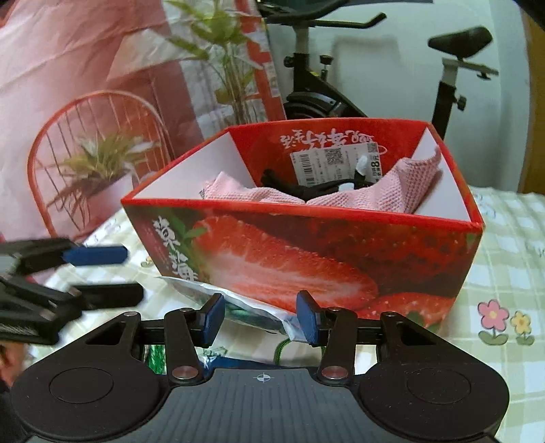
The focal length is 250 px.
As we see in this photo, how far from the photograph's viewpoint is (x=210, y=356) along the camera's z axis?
218 mm

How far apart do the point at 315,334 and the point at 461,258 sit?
3.83 inches

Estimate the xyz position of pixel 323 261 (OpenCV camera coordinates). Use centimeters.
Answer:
(4.1, 1.5, 16.2)

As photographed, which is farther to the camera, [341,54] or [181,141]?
[341,54]

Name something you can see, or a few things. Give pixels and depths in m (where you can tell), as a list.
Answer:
- potted plant [102,163]: 0.543 m
- silvery plastic packet [238,303]
- exercise bike [311,81]: 0.883 m
- red strawberry box [306,245]: 0.160 m
- pink knitted cloth [381,194]: 0.249 m
- checked cloth [511,272]

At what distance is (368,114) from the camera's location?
1.044 m

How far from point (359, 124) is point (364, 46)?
974mm

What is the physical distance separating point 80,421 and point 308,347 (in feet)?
0.668

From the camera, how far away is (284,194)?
1.074 feet

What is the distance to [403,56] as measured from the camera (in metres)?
0.754

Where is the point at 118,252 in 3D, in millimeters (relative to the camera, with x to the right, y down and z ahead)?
(-128, 12, 204)

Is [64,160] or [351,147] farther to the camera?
[64,160]

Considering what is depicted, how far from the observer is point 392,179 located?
0.795 feet

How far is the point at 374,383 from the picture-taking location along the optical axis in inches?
1.86

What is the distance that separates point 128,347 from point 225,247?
14.0 centimetres

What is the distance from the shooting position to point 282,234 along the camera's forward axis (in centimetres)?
16.3

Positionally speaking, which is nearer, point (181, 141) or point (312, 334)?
point (312, 334)

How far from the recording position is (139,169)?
2.071 ft
